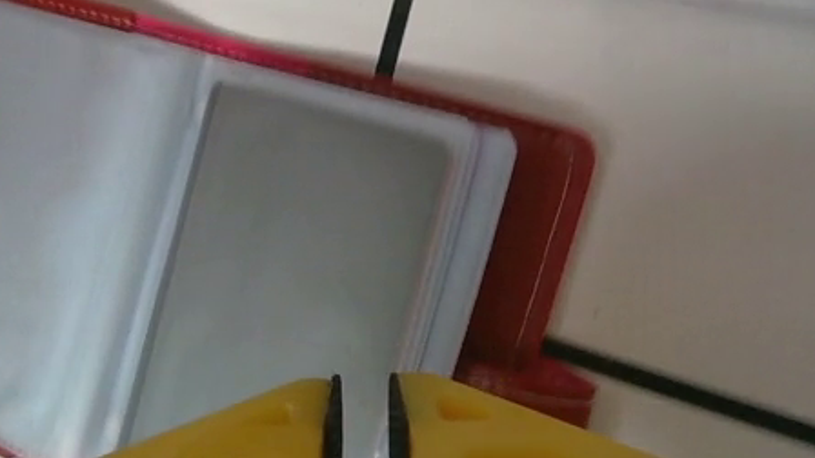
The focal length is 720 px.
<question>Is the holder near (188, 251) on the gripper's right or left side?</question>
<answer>Left.</answer>
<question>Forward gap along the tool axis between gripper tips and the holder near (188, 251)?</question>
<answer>2.0 in.</answer>
